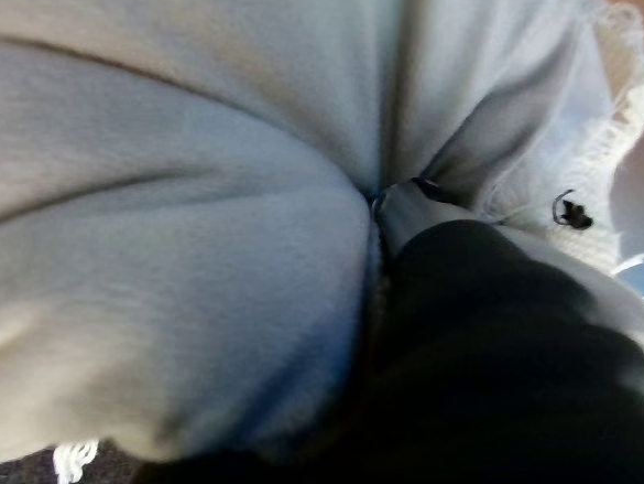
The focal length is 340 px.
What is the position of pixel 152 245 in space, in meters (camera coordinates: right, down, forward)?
(-0.027, 0.001, 0.054)

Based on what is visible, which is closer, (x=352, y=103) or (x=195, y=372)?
(x=195, y=372)

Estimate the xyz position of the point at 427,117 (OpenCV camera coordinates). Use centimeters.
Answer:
(2.5, -2.9, 8.0)

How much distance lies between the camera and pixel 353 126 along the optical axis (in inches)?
3.09

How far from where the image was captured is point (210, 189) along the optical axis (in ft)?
0.193

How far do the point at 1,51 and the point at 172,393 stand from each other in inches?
2.40

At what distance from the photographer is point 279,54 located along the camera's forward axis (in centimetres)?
6.7

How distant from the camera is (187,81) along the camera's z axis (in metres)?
0.063

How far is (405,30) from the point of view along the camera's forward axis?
7.4cm

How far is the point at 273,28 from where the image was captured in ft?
0.213

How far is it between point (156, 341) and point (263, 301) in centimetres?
1.8

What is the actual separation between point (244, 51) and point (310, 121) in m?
0.019

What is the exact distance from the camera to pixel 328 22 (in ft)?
0.226

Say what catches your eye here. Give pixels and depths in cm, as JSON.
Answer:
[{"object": "cushion", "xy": [162, 193], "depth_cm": 5.7}]

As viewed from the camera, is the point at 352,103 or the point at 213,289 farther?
the point at 352,103

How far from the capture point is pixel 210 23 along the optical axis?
61 millimetres

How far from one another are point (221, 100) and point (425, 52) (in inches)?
1.78
